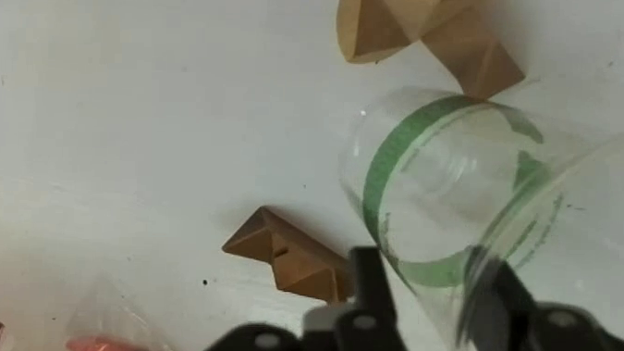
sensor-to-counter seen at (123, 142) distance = 335 millimeters
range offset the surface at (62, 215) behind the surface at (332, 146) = 64 millimeters
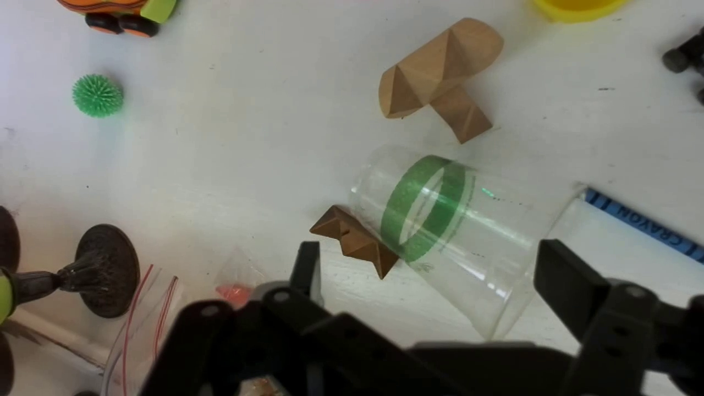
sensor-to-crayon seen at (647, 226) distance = 217 millimeters
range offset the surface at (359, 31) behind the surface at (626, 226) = 59 millimeters
